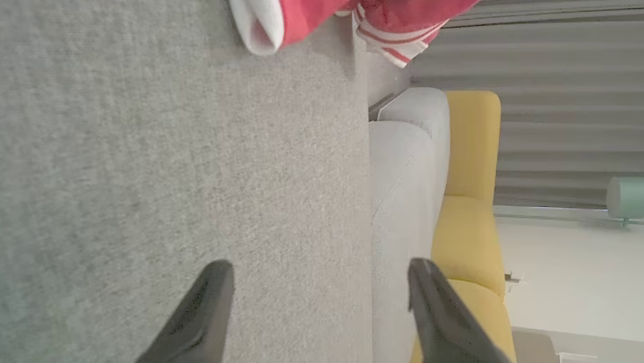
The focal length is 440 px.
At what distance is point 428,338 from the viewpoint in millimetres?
85

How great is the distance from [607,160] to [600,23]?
98.4 centimetres

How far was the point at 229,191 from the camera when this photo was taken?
0.152 meters

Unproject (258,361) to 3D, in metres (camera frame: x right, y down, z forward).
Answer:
(-0.026, 0.073, 0.171)

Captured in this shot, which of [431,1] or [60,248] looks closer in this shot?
[60,248]

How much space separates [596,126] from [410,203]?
3.074m

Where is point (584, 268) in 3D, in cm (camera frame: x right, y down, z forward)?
(151.3, 50.0, 247.0)

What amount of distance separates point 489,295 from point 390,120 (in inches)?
30.62

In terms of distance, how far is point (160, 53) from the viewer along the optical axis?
0.122 meters

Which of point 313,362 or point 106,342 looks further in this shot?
point 313,362

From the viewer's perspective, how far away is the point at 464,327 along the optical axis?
80 millimetres

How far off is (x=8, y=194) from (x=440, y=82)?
12.054 ft

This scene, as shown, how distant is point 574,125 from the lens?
3367 millimetres

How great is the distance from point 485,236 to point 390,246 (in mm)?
1609

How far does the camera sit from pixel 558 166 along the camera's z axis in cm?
345.1

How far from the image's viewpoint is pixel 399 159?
3.489 ft

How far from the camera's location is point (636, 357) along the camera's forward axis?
1.765 meters

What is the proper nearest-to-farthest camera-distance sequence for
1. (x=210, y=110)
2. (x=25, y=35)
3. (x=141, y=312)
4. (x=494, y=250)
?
(x=25, y=35), (x=141, y=312), (x=210, y=110), (x=494, y=250)

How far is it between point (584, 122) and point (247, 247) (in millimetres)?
3785

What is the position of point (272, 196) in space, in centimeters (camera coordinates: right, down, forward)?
(-2.0, 0.7, 18.2)

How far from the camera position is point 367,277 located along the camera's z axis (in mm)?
374

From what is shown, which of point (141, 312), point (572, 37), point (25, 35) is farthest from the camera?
point (572, 37)

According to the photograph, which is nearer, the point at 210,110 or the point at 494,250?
the point at 210,110
